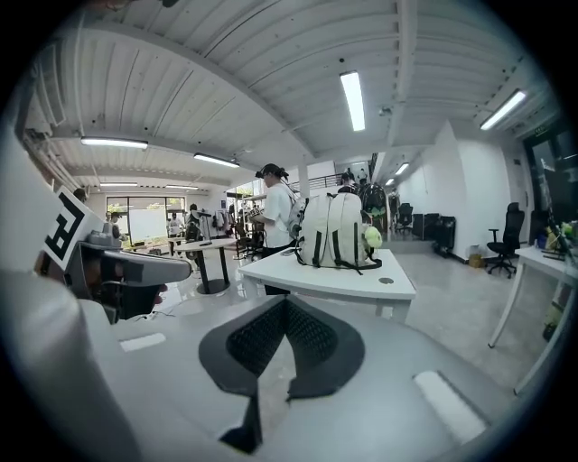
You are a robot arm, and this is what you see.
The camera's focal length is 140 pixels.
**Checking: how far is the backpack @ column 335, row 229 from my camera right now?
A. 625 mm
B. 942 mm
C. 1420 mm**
A

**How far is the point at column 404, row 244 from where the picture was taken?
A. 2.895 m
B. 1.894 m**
A

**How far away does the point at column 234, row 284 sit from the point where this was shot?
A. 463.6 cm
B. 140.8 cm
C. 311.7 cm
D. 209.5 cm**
D

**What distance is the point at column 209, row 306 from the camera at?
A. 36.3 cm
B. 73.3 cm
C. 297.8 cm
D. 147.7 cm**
D

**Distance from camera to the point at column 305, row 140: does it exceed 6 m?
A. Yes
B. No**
B

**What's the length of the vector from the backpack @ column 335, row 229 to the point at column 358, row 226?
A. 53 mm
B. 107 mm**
B

